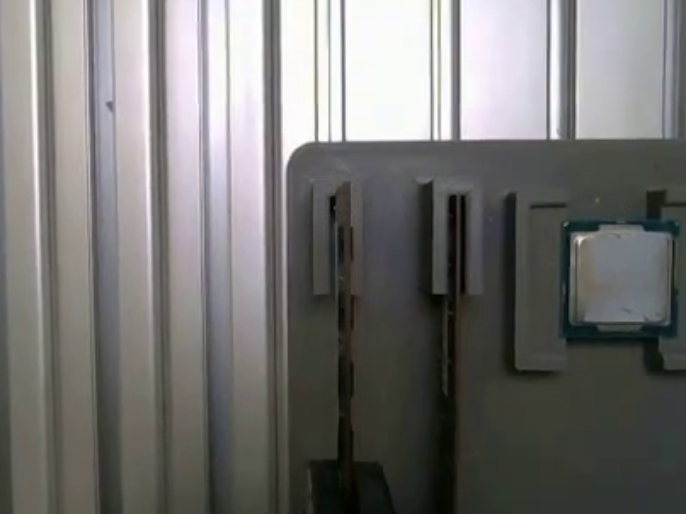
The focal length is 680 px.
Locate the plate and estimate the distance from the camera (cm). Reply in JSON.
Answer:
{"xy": [601, 439], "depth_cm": 23.0}

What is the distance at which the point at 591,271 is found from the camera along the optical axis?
0.216 m

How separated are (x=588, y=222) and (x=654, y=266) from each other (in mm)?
25

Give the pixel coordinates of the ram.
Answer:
(346, 320)

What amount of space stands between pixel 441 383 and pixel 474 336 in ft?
0.063

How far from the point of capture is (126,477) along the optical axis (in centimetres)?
23.1

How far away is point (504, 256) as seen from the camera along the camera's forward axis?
22.5cm

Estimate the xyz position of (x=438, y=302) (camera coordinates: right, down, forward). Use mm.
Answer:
(31, 15, 225)

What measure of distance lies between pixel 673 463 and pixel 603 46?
0.142 meters

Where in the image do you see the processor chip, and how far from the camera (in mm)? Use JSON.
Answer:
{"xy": [618, 279], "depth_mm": 217}

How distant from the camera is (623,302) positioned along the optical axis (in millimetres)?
217

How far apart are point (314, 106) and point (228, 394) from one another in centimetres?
10.4

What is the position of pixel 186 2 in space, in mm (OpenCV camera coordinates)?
(-54, -87, 229)

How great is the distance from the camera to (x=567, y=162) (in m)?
0.227

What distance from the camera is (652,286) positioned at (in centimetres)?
21.7

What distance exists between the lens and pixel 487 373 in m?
0.228

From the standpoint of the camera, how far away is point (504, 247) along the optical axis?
225 millimetres
